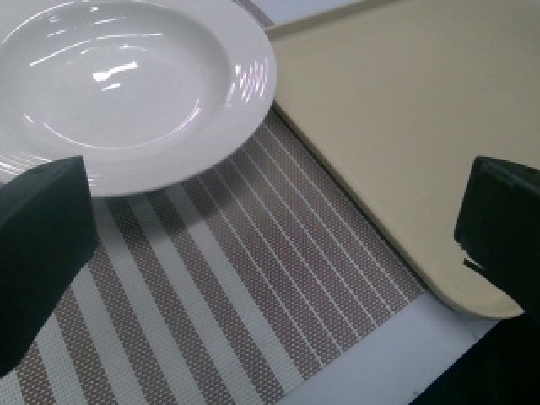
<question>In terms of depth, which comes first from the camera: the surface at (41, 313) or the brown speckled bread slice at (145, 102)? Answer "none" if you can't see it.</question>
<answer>none</answer>
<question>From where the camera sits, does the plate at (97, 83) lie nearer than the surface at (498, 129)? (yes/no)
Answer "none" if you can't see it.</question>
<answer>yes</answer>
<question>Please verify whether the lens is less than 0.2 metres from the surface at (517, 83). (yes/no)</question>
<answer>no</answer>
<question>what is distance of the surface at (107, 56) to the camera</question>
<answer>Estimated at 0.266 metres.</answer>
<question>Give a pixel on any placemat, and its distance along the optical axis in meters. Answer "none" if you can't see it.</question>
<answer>(232, 279), 0.201 metres</answer>
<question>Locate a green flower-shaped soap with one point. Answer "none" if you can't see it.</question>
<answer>none</answer>
